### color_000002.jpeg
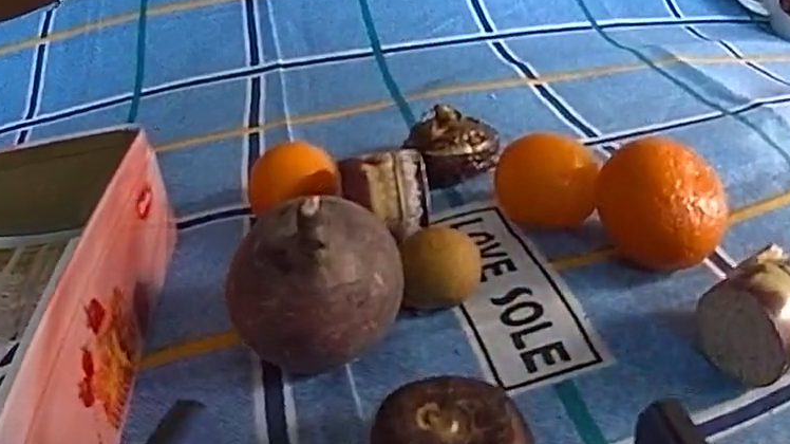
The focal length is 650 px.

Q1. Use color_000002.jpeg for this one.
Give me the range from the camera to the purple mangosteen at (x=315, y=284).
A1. 6.3 in

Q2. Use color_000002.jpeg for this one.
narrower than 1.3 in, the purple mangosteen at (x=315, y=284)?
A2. No

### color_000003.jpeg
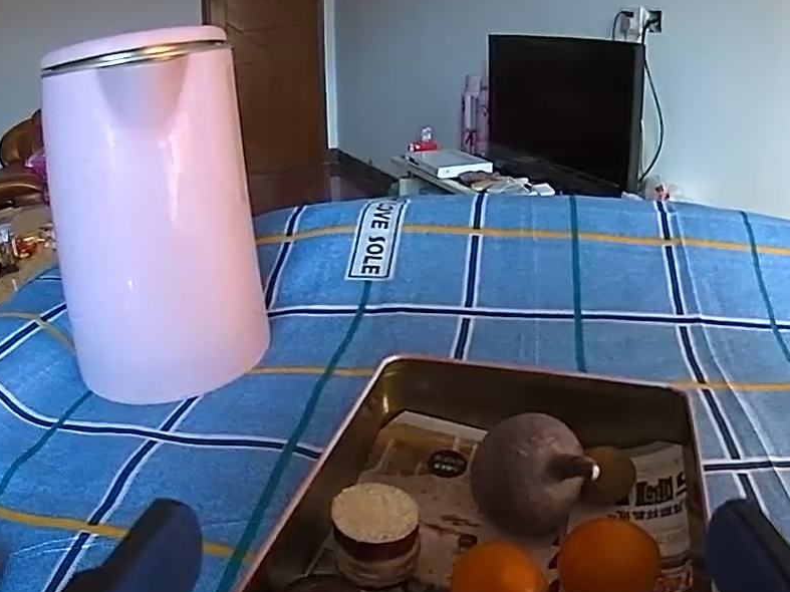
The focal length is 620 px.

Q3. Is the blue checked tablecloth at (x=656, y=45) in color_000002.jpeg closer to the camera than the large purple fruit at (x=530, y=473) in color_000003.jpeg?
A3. No

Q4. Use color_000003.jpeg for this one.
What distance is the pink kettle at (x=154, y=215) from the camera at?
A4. 12.1 in

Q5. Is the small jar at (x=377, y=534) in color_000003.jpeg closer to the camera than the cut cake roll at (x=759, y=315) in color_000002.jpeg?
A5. No

